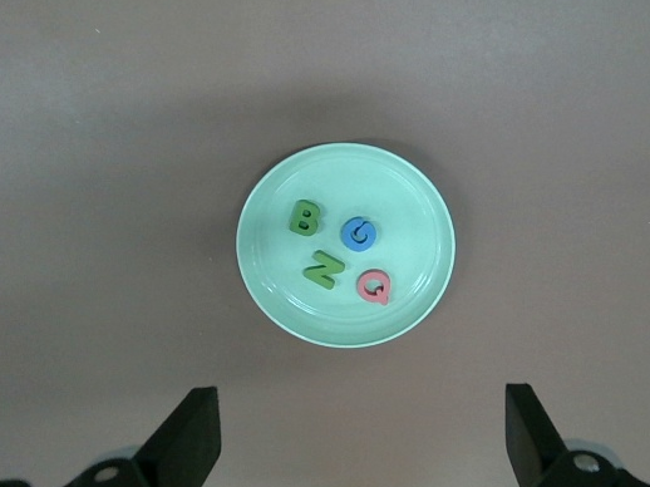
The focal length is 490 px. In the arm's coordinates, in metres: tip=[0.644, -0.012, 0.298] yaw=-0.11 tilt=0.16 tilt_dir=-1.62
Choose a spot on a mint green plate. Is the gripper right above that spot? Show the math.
Mint green plate: at (350, 180)
Going straight down, the gripper lands at: (375, 194)
Gap right in the image ≈ -0.023 m
Gap up in the image ≈ 0.014 m
Image right, in the arm's axes = (cos(yaw), sin(yaw)) = (cos(-0.11), sin(-0.11)) = (0.994, -0.110)
Image up, in the arm's axes = (-sin(yaw), cos(yaw)) = (0.110, 0.994)
Move = gap right × image right + gap up × image up = -0.023 × (0.994, -0.110) + 0.014 × (0.110, 0.994) = (-0.021, 0.016) m
Target = tip + move = (0.644, -0.012) + (-0.021, 0.016) = (0.623, 0.004) m
Distance to move = √((-0.021)² + 0.016²) = 0.026 m
Lined up (within 0.02 m)? 0.026 ≥ 0.02, so no
